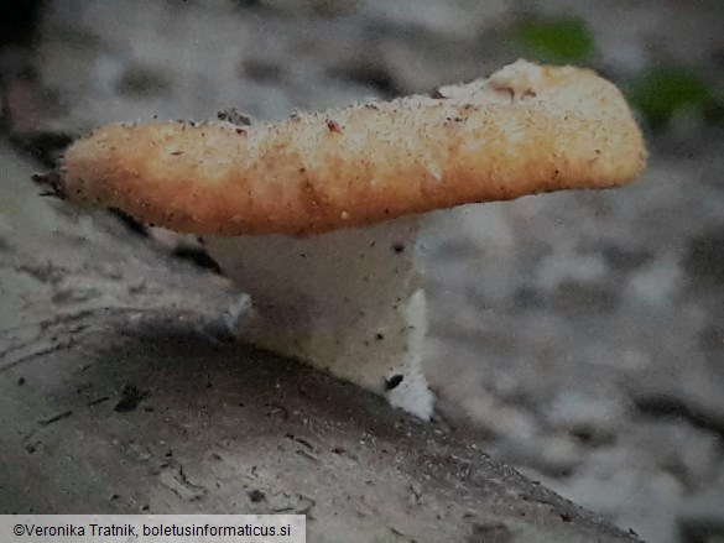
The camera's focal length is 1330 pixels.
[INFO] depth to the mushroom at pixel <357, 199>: 15 cm
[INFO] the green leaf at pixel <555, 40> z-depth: 23 cm
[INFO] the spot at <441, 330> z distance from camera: 24 cm
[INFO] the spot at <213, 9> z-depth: 24 cm
